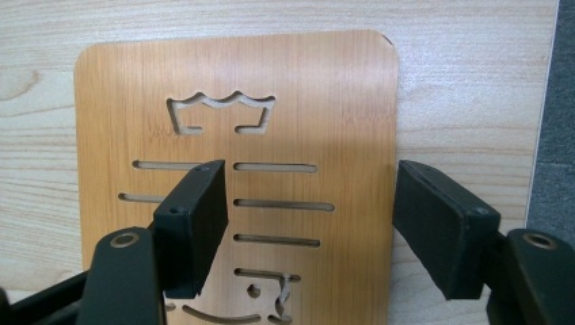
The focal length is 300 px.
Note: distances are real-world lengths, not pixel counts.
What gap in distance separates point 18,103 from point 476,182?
20.9 centimetres

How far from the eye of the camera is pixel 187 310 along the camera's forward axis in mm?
134

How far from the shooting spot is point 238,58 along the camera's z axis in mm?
122

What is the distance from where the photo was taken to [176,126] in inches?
5.14

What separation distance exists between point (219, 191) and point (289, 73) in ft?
0.186

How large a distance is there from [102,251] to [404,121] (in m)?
0.104

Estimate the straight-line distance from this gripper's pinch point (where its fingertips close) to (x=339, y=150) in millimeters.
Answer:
17

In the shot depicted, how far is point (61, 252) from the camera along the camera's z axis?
0.146 m

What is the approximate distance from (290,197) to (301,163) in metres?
0.015

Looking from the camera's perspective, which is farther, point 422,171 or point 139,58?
point 139,58

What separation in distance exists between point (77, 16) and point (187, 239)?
0.130 metres

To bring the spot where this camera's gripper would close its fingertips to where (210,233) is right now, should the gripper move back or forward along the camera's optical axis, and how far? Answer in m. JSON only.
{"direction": "back", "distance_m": 0.030}

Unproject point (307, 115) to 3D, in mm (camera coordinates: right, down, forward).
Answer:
(8, -19, 119)

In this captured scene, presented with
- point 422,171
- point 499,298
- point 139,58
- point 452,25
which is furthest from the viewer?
point 139,58

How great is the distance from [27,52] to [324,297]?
17.9 cm

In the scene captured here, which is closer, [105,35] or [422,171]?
[422,171]

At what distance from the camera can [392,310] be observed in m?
0.119

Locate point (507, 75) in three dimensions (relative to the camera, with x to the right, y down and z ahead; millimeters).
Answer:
(79, -31, 104)

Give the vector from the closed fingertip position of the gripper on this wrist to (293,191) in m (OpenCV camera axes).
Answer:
(-0.006, 0.006, 0.010)

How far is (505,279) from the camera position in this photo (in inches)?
2.41

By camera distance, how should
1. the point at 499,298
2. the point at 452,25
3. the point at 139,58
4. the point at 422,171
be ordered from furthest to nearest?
the point at 139,58, the point at 452,25, the point at 422,171, the point at 499,298

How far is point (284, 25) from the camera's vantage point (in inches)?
4.63

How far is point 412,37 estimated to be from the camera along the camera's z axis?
0.358 feet

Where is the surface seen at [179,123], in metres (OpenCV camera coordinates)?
(-0.047, -0.017, 0.130)

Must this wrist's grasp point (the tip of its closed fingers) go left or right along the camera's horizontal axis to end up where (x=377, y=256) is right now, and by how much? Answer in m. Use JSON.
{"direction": "right", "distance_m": 0.027}

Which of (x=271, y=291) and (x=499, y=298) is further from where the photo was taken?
(x=271, y=291)

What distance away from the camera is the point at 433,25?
0.107 metres
